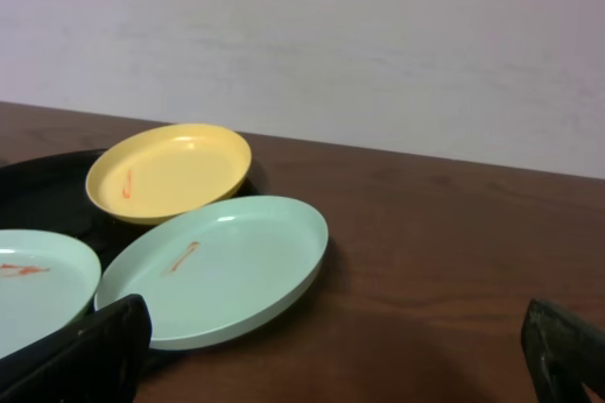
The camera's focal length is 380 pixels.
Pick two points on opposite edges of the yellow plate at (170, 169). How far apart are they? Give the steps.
True size ≈ 17.3 cm
Edge pixels: (91, 199), (246, 142)
Apparent size = √((246 − 91)² + (199 − 142)²) = 165 px
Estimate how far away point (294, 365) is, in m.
0.269
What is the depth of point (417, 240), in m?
0.402
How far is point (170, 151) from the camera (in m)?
0.478
